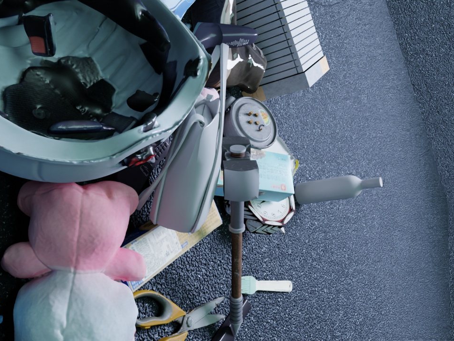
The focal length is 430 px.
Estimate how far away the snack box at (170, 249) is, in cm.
59.0
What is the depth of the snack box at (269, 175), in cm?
73.1
